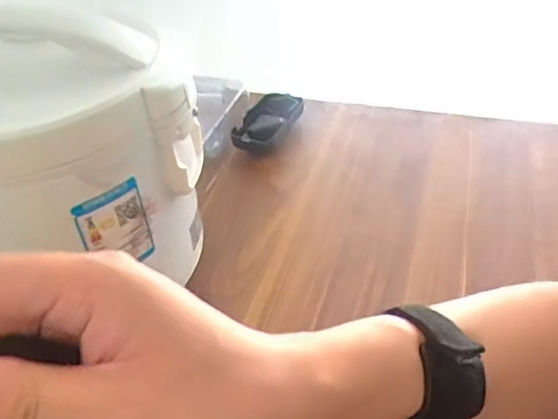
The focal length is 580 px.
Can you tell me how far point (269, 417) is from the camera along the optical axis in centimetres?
21.7

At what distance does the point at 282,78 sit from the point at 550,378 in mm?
668

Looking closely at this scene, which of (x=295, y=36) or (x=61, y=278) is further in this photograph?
(x=295, y=36)

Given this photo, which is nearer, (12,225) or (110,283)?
(110,283)

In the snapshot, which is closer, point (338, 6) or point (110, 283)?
point (110, 283)

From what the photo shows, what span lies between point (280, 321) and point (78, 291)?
11.80 inches

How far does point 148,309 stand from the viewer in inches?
7.81

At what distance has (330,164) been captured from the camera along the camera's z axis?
625 mm

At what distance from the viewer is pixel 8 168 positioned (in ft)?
1.313

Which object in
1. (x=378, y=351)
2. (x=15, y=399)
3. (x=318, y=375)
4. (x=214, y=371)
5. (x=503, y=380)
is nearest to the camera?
(x=15, y=399)

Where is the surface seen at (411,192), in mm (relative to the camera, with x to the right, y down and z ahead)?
(136, -17, 591)

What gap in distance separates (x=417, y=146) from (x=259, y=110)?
191mm

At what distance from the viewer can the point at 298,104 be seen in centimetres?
70.0

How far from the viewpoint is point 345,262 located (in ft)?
1.715

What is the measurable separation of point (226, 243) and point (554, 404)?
11.91 inches

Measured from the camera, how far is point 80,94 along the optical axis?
0.392m

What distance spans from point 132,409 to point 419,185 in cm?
46.2

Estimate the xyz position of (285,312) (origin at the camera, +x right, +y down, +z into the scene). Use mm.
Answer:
(5, 86, 479)

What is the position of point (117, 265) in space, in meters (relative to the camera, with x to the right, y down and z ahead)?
(-0.056, 0.019, 0.200)

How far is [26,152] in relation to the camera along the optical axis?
1.293ft

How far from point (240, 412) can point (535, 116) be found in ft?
6.350

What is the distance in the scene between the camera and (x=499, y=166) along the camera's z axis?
0.616 meters

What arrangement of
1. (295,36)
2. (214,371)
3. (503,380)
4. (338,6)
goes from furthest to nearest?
(295,36) > (338,6) > (503,380) > (214,371)
